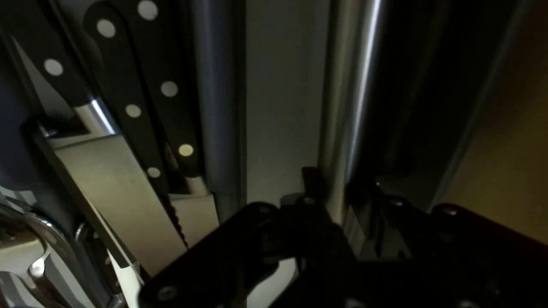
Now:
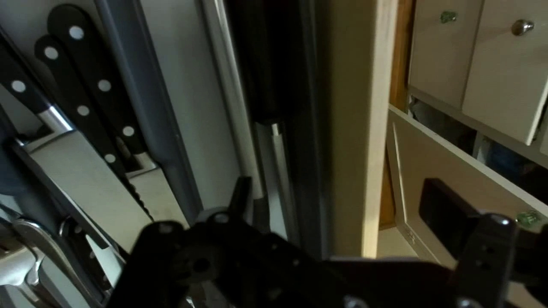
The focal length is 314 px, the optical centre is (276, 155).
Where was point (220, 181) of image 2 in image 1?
hidden
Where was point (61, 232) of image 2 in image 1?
[77, 233]
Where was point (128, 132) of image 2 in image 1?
[185, 152]
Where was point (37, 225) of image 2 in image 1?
[49, 223]
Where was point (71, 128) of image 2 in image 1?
[113, 131]
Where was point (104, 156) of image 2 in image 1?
[147, 169]
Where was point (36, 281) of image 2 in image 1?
[40, 273]
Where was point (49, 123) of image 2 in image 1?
[86, 121]
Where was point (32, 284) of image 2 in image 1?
[35, 274]
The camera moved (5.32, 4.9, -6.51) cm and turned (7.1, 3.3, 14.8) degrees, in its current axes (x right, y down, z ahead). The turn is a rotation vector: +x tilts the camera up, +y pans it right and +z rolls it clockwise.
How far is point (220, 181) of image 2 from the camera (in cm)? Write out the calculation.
In image 1: hidden, so can't triangulate
Depth by eye: about 29.2 cm
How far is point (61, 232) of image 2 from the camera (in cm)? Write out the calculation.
In image 1: (77, 233)
Lens distortion: small
Corrected for the turn = (77, 233) rotated by (-7.1, -3.3, -14.8) degrees = (74, 336)
Shift in y = 336 - 232 = 104 px
Pixels from centre = 336 - 155 = 181 px
Depth = (focal length * move down - pixels from centre * move ahead) / shift = (314 * 4.9 - 181 * (-6.51)) / 104 = (1538.6 - (-1178.31)) / 104 = 2716.91 / 104 = 26.1 cm
